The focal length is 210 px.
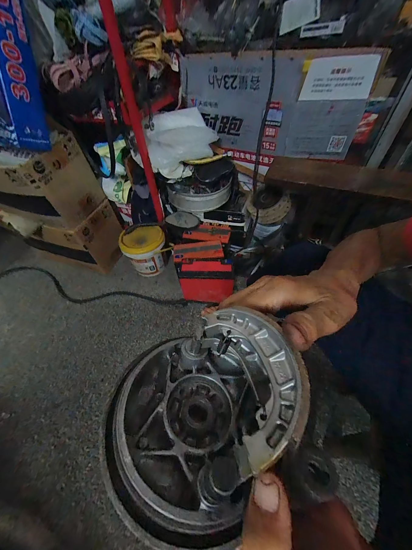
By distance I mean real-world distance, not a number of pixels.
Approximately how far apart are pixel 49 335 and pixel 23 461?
36.6cm

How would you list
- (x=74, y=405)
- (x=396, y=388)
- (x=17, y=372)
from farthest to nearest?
1. (x=17, y=372)
2. (x=74, y=405)
3. (x=396, y=388)

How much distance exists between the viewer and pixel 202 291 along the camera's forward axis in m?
0.761

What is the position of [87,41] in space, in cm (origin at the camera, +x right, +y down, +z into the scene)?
(-33.2, -65.5, 59.5)

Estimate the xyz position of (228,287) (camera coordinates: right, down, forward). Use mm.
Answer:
(78, 43, 736)

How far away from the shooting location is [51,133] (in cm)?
62.9

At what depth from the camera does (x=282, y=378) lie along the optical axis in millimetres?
134

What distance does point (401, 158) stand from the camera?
72.2 cm

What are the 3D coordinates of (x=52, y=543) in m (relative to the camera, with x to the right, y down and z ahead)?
(-0.302, 0.526, 0.416)

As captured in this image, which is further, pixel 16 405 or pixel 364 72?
pixel 16 405

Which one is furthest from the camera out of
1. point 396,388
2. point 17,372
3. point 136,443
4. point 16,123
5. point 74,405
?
point 17,372

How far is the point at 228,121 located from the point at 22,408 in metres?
1.147

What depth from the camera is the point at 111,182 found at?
2.729ft

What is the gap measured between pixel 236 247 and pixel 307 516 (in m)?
0.861

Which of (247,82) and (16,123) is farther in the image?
(247,82)

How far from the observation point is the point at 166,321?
78.9cm

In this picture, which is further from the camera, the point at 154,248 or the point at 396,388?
the point at 154,248

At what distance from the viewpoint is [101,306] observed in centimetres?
84.9

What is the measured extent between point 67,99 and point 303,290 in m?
0.871

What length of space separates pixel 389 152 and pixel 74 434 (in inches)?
52.53

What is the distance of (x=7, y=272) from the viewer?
99.7 cm

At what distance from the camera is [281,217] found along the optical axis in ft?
2.722

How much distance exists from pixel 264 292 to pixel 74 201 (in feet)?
2.618
